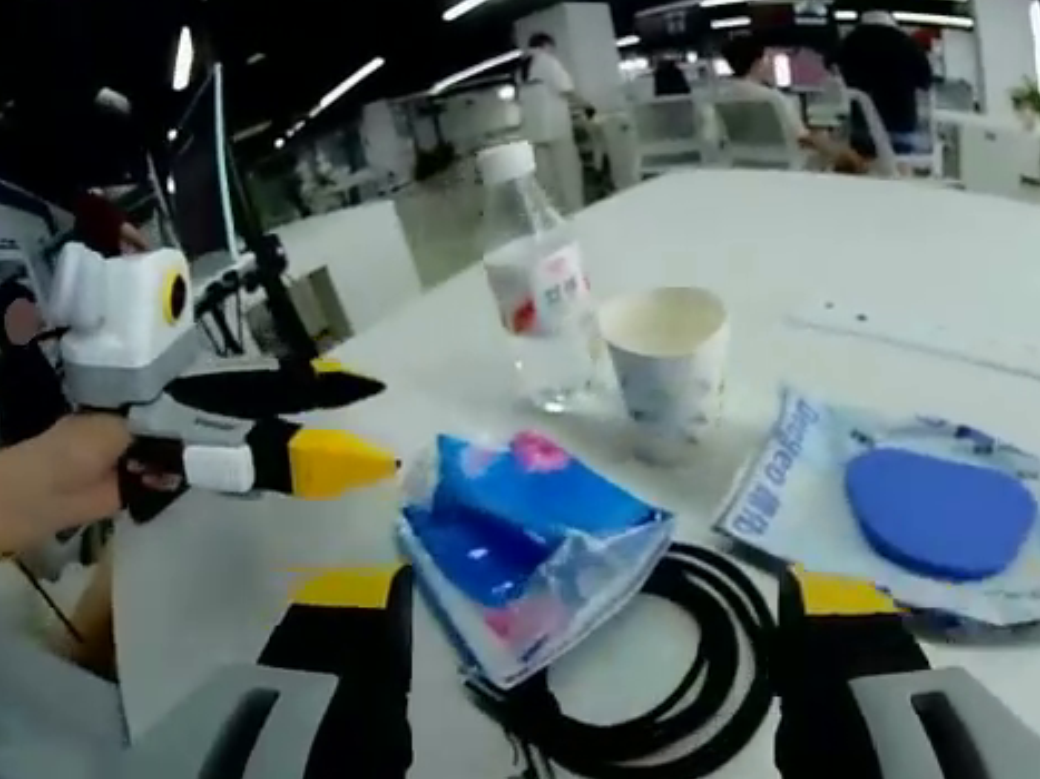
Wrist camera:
How far away does the white paper cup sit from the point where this was shot? I need it in centimeters.
About 26.4 cm

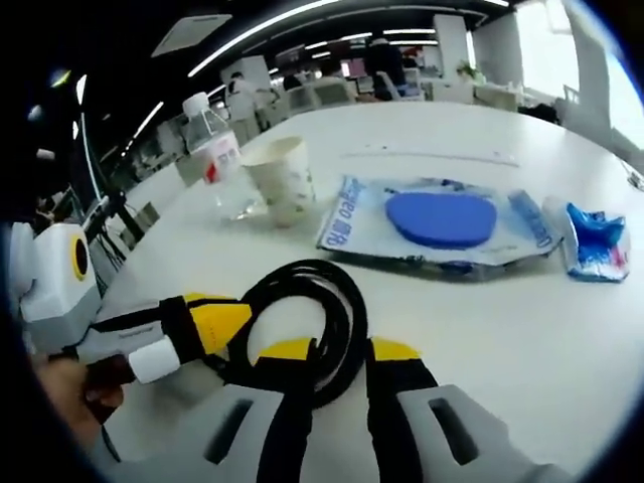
How far away does the blue lid sit from the point where this was shot? I need it in centimeters.
About 16.1 cm

